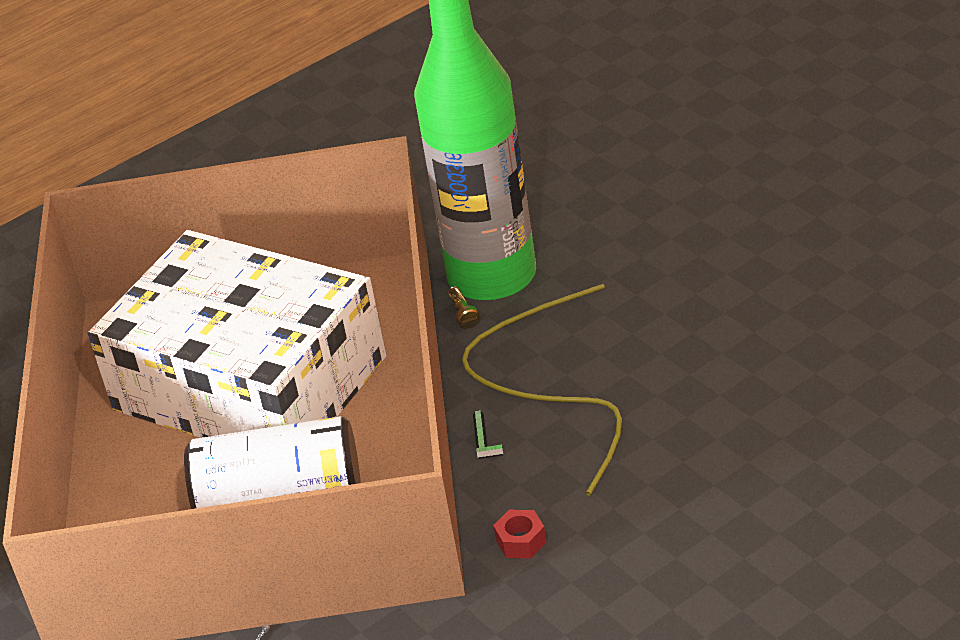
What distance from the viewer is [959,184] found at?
1769 mm

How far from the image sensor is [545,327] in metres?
1.70

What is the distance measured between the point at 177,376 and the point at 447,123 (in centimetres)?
28.4

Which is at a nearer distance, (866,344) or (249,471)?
(249,471)

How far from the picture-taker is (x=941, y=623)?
141.3 centimetres

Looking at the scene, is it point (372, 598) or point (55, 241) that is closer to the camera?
point (372, 598)

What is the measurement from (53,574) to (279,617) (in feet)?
0.53

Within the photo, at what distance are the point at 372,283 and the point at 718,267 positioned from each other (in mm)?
289

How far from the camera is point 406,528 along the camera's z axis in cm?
143.9

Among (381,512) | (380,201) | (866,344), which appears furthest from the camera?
(380,201)

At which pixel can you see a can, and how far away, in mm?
(270, 462), 1524 mm

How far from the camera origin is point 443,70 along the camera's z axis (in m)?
1.60

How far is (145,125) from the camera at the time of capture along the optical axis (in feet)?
11.08

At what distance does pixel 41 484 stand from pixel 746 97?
2.452 ft

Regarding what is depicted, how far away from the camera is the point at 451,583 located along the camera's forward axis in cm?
147.8

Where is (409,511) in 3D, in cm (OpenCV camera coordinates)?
(-4.8, 13.1, 142.9)

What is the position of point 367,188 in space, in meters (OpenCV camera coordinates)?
(-0.093, -0.109, 1.740)

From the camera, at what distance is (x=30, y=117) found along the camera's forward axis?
11.277ft
